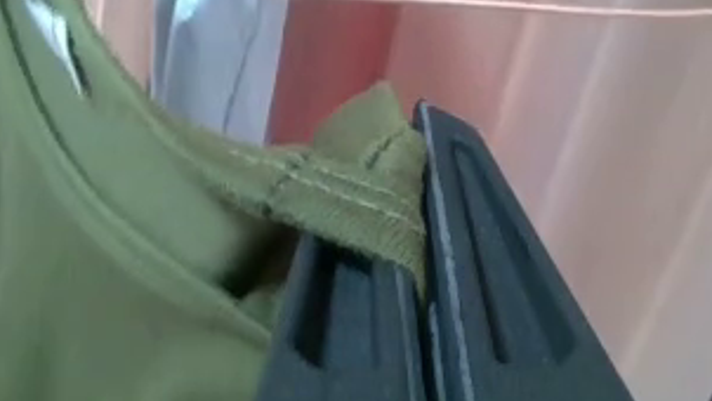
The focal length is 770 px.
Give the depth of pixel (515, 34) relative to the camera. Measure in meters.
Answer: 0.595
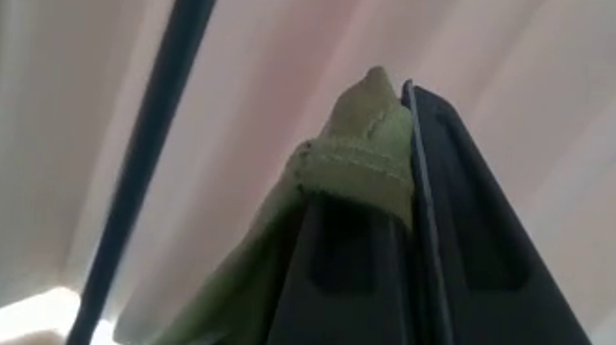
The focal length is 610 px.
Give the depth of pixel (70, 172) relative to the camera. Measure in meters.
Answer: 0.640
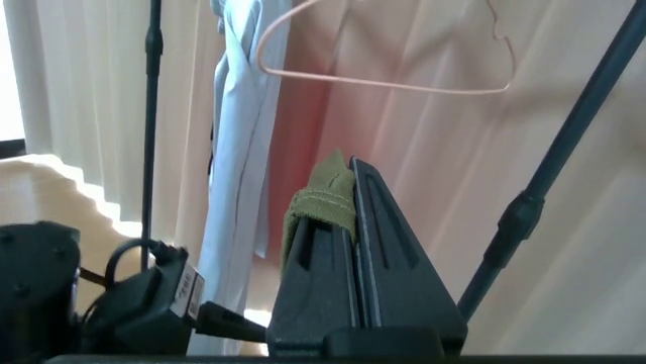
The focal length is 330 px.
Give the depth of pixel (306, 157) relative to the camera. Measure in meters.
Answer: 0.669
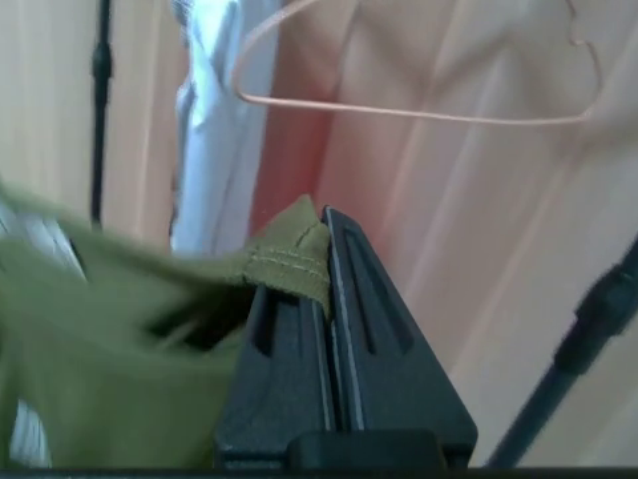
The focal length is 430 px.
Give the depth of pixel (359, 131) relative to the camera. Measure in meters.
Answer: 0.563
